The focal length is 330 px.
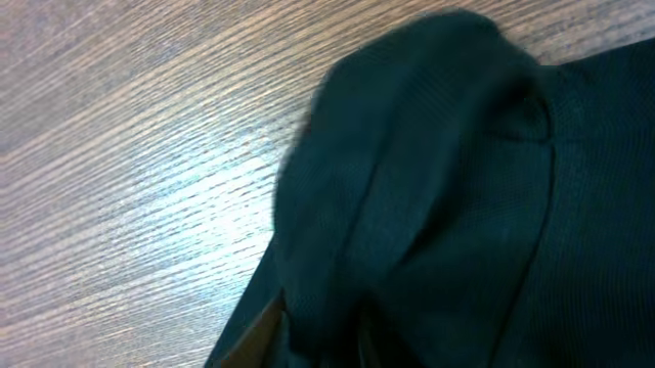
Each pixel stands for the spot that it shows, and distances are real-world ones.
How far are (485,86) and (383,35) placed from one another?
35 mm

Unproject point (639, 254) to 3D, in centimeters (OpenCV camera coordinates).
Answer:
(8.1, 1.8, 8.5)

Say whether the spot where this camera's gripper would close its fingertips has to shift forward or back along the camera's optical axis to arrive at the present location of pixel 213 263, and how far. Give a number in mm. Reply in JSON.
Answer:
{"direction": "forward", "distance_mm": 27}

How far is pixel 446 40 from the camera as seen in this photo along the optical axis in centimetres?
9.4

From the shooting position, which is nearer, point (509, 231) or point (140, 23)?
point (509, 231)

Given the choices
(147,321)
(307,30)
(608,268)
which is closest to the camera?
(608,268)

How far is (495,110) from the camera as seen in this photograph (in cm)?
9.2

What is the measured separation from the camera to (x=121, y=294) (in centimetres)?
13.5

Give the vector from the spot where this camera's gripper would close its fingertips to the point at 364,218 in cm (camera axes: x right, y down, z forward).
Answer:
(1.2, -2.4, 0.6)

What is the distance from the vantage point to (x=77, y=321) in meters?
0.14

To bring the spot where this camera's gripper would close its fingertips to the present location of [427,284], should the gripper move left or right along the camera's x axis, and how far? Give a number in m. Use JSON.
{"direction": "right", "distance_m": 0.031}

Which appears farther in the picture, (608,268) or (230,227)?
(230,227)

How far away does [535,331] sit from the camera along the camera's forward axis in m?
0.09

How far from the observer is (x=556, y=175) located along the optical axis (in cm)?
9.0

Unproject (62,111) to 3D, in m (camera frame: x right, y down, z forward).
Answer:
(-0.113, -0.031, 0.141)

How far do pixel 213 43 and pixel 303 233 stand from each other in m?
0.08

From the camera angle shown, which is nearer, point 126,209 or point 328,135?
point 328,135

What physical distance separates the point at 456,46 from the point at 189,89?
9.3cm

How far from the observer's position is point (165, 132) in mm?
126

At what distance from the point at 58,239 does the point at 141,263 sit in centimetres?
4.6

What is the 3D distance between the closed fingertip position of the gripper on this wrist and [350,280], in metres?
0.01

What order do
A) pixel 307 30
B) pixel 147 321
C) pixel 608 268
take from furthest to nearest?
pixel 147 321 > pixel 307 30 > pixel 608 268

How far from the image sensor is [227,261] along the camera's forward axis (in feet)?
0.40

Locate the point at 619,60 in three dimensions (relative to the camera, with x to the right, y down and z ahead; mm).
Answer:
(76, -32, 85)

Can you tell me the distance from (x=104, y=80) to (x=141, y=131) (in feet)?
0.09

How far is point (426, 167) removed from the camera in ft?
0.32

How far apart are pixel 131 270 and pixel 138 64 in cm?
8.2
